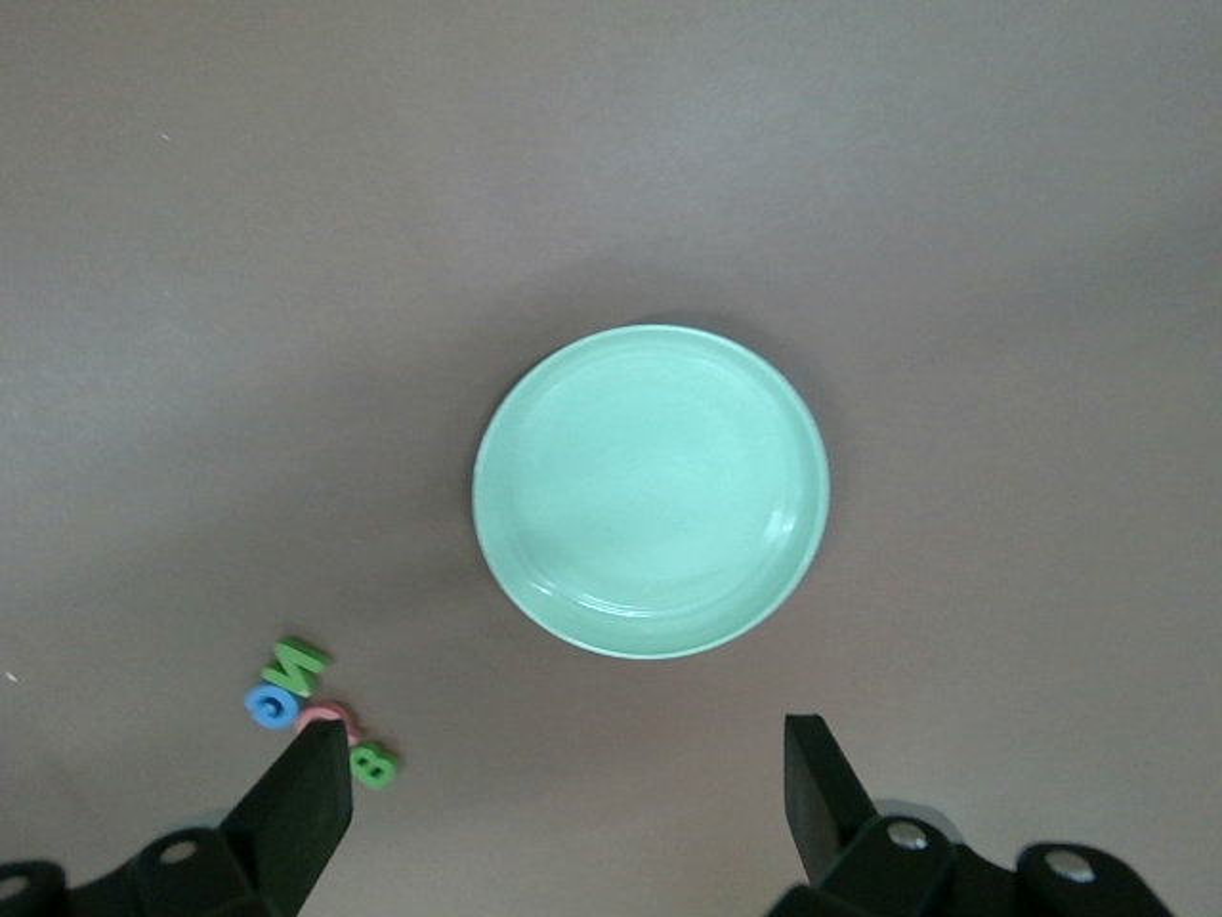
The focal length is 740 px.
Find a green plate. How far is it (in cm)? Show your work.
Pixel: (652, 467)
Opposite edges: (474, 491), (827, 491)
Size in the image = 827 - 474 = 353 px
Physical size ≈ 19.8 cm
Depth = focal length * physical size / size in the image = 740 * 19.8 / 353 = 41.5 cm
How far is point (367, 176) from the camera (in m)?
0.389
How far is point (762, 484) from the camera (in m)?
0.435
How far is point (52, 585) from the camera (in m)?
0.453
